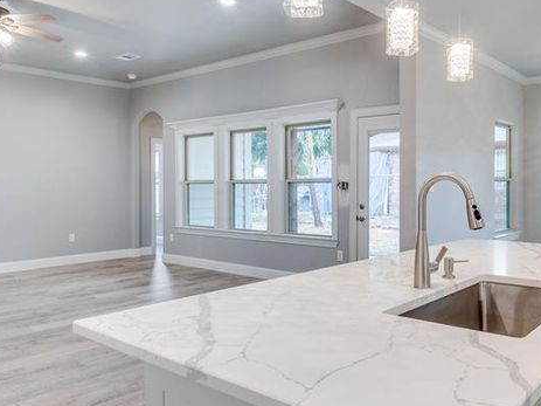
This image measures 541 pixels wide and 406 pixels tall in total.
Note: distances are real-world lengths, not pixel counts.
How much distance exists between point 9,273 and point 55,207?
1074mm

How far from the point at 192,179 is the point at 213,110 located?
1191 millimetres

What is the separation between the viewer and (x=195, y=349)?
1139 millimetres

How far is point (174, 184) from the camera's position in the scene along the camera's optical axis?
25.7 ft

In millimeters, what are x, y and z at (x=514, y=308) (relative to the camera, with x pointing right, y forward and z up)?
(964, 1802, -414)

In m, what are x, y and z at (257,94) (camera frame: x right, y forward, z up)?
(-0.13, 6.36, 1.42)

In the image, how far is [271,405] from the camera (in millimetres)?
878

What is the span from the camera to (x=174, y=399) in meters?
1.22

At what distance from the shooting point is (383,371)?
0.96 metres

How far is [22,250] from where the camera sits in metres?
7.48

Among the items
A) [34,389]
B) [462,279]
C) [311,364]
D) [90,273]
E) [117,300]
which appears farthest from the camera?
[90,273]

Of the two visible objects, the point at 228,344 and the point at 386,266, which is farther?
the point at 386,266

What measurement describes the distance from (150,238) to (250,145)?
304 centimetres

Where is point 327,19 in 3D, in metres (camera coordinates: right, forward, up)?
(0.59, 4.78, 1.84)

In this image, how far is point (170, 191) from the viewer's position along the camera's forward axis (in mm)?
7920

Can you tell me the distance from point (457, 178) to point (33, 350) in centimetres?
350

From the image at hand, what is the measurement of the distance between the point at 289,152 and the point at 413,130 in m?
2.25

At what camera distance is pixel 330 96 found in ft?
17.9

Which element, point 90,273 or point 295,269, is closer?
point 295,269

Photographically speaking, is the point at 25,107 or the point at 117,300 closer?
the point at 117,300

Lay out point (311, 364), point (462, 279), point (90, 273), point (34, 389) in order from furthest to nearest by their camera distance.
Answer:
point (90, 273)
point (34, 389)
point (462, 279)
point (311, 364)

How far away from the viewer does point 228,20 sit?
16.4 ft

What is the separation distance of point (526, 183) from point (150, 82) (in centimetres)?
597
